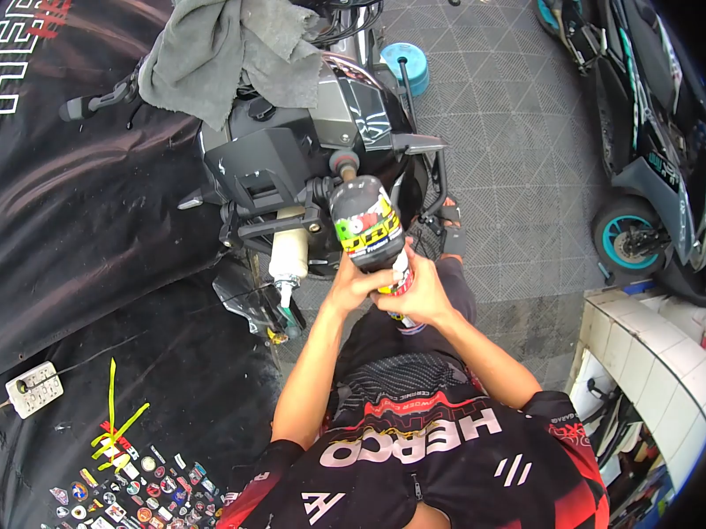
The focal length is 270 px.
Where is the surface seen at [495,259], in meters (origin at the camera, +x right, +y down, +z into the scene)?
(0.762, -0.025, 1.309)

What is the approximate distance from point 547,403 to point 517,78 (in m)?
1.594

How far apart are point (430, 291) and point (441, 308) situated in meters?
0.032

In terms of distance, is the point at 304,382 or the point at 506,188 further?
the point at 506,188

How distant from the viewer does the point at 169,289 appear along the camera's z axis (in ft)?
3.171

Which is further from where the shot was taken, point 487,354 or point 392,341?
point 392,341

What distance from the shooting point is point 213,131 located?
16.00 inches

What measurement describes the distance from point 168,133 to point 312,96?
96.9 centimetres

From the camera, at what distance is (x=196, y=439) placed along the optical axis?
0.965 metres

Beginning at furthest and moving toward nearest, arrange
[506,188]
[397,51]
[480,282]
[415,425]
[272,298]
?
[272,298]
[480,282]
[506,188]
[397,51]
[415,425]

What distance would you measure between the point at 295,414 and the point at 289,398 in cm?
2.9

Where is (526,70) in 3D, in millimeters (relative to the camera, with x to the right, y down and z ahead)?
(1035, -1097, 1018)

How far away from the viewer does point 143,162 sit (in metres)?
0.782

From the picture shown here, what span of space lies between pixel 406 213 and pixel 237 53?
467mm

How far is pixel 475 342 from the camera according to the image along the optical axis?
36.2 cm

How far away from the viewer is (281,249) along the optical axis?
420mm

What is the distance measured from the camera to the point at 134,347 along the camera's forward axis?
2.533 feet

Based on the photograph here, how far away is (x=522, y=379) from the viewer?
13.31 inches

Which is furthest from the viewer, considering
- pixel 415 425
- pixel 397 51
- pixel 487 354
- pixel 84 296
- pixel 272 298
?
pixel 272 298

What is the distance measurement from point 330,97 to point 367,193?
205 mm

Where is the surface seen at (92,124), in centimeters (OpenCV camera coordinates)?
(-96.4, -54.5, 55.3)

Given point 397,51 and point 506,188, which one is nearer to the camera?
point 397,51

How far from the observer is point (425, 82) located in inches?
44.80
